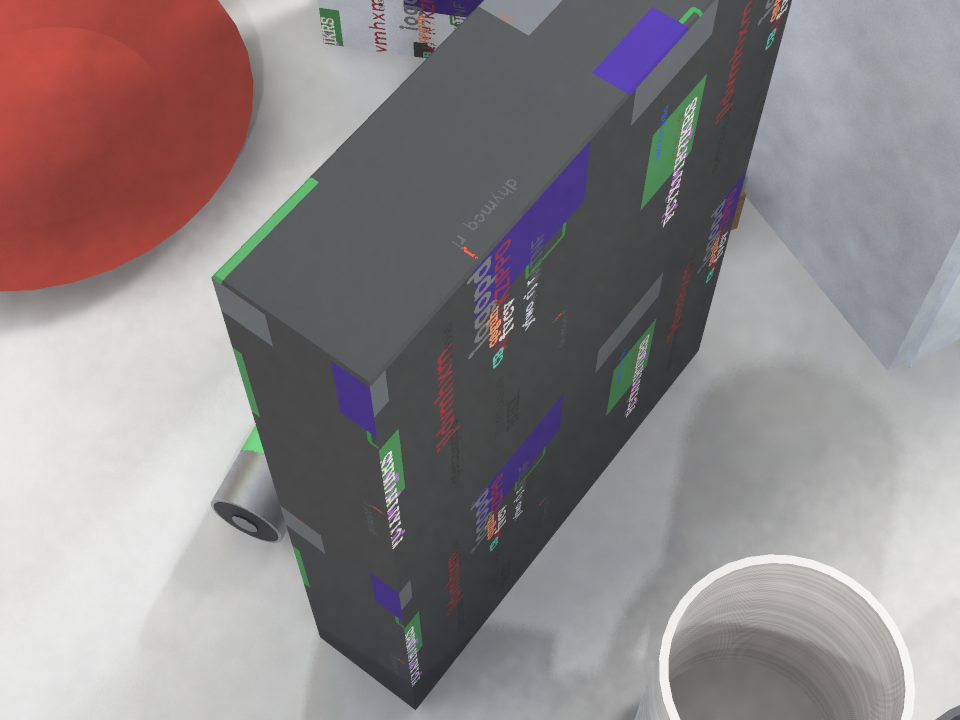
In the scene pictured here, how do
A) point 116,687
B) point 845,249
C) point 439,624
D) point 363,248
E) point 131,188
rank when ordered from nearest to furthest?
point 363,248
point 439,624
point 116,687
point 845,249
point 131,188

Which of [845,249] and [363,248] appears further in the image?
[845,249]

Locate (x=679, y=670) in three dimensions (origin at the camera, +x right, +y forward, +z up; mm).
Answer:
(79, 598, -122)

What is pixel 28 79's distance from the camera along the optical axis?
0.743 m

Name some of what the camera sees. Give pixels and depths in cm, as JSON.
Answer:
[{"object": "box", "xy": [490, 302], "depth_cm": 39.1}]

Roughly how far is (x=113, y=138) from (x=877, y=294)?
0.363 metres

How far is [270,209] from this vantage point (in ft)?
2.336

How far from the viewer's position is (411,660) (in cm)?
54.4

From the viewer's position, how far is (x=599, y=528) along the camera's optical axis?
63.7 cm

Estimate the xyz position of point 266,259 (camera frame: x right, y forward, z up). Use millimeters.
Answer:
(-52, 367, 24)

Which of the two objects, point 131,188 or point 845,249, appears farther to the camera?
point 131,188

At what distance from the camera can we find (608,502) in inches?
25.28

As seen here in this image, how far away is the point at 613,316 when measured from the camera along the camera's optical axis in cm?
50.9

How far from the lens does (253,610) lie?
62.0 cm

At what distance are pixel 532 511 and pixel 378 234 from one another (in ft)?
0.742

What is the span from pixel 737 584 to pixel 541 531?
0.108 metres

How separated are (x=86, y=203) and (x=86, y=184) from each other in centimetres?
1.1

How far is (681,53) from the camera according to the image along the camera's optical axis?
0.408 m
